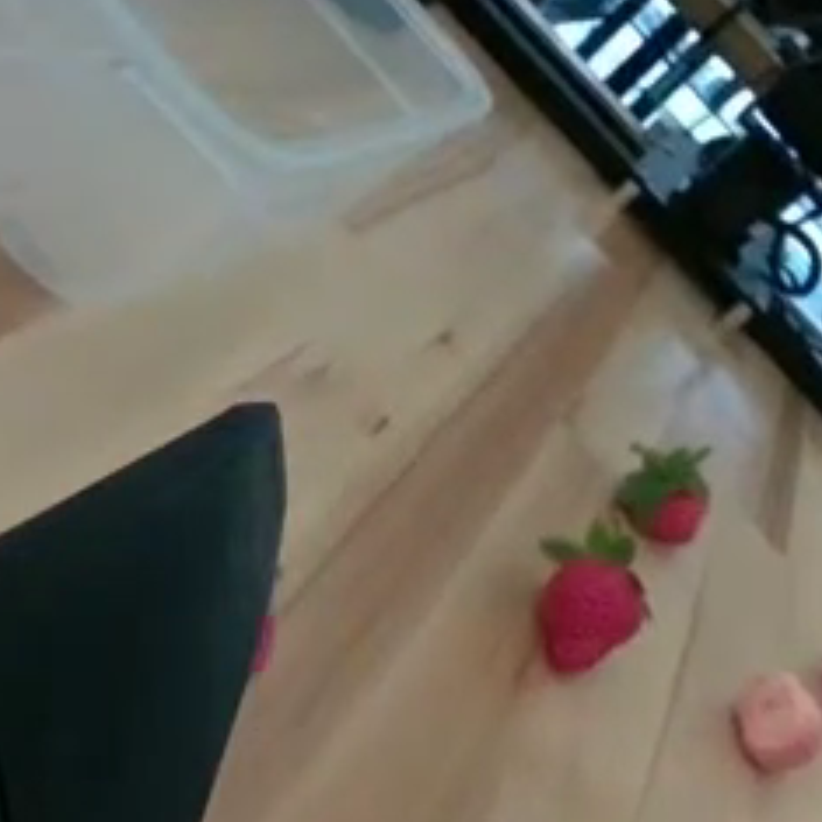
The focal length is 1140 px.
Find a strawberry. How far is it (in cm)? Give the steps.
Position in the image: (589, 599)
Edges: (579, 543), (600, 660)
Apparent size = √((600 − 579)² + (660 − 543)²) = 119 px
Real size ≈ 3.8 cm
Distance = focal length × real size ÷ apparent size = 1140 × 3.8 ÷ 119 = 36.4 cm
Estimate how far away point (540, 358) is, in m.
0.50
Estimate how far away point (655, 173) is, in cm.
75.2
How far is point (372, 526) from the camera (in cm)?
33.8
